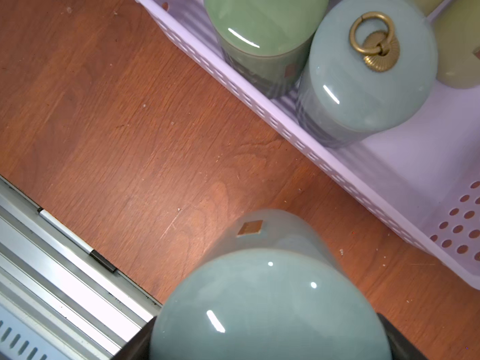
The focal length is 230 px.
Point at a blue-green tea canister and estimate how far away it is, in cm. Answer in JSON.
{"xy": [268, 332], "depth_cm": 6.7}
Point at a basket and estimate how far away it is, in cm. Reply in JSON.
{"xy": [435, 174], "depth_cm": 22.9}
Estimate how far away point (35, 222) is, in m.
0.23
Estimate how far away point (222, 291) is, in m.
0.07
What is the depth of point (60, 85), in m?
0.23
